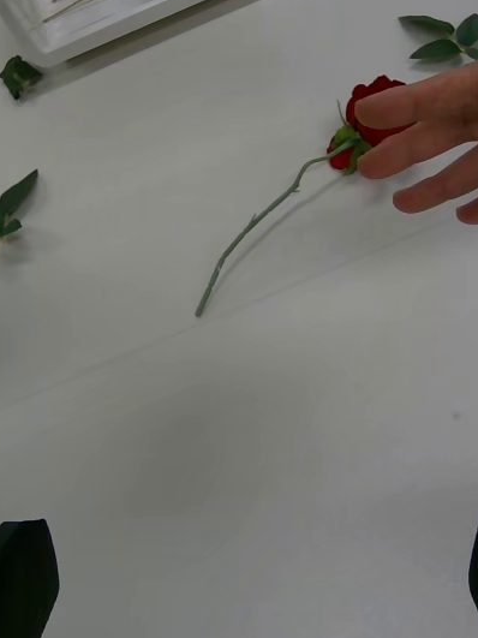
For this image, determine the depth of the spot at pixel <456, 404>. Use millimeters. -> I'd estimate 385mm.
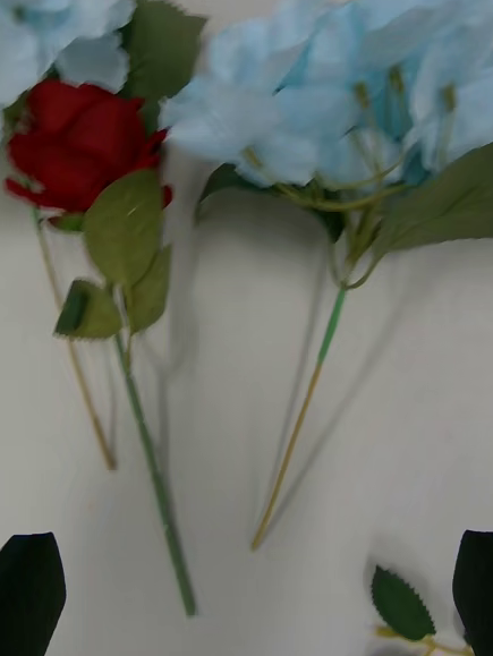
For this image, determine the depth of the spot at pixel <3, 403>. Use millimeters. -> I'd estimate 314mm.
